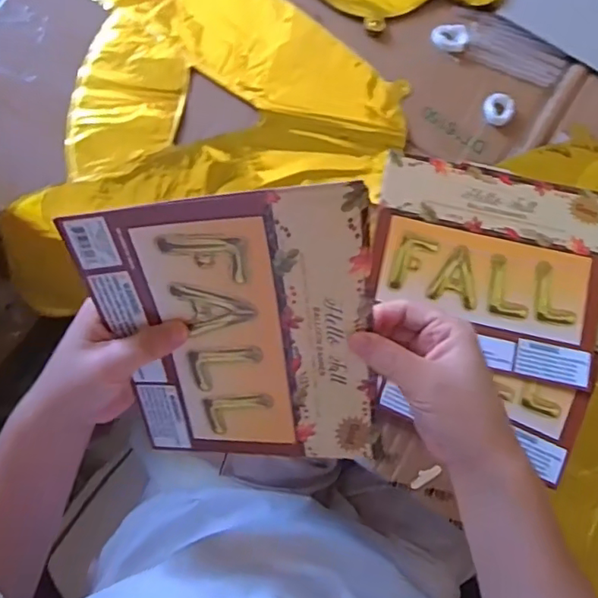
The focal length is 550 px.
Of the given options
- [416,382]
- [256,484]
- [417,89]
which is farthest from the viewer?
[256,484]

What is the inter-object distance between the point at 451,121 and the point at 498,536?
0.345 m

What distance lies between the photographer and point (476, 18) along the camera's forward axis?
0.518 m

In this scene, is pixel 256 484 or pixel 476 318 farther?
pixel 256 484

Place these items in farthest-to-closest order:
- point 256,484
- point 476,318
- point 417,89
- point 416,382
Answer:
1. point 256,484
2. point 417,89
3. point 476,318
4. point 416,382

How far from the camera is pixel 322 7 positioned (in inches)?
20.07

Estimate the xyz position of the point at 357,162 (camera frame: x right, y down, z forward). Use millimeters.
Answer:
(52, -122, 494)

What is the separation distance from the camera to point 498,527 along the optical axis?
0.337 m

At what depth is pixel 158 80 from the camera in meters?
0.494

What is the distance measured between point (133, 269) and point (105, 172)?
0.653ft

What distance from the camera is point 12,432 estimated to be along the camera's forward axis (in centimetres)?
35.6

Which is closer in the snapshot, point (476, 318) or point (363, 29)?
point (476, 318)

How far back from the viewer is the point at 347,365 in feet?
1.123

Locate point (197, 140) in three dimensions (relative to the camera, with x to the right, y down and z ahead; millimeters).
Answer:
(-88, -139, 484)

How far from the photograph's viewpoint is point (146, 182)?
48.4 centimetres

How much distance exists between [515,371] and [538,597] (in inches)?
6.87

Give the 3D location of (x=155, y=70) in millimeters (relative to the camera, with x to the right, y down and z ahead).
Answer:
(-128, -203, 494)

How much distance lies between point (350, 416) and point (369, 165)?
23.6 cm

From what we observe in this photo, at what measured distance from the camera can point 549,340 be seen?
458 millimetres

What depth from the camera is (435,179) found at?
469mm

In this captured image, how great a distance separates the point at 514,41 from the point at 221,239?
382 millimetres

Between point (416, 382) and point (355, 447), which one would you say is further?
point (355, 447)

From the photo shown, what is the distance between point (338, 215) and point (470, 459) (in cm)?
15.8
